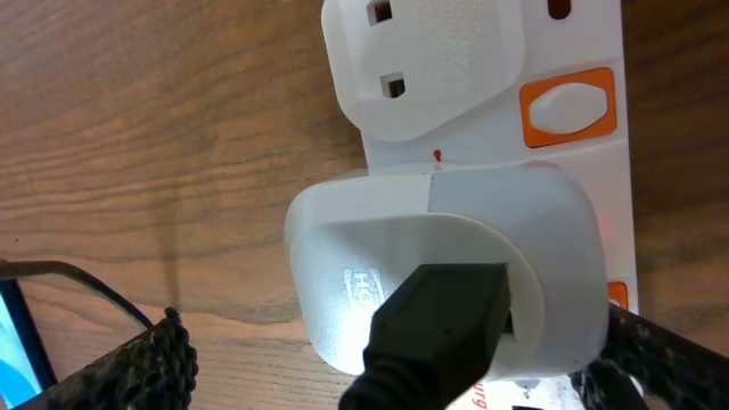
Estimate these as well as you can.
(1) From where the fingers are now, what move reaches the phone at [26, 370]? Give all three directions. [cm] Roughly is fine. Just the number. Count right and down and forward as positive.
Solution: (-24, 15, 12)
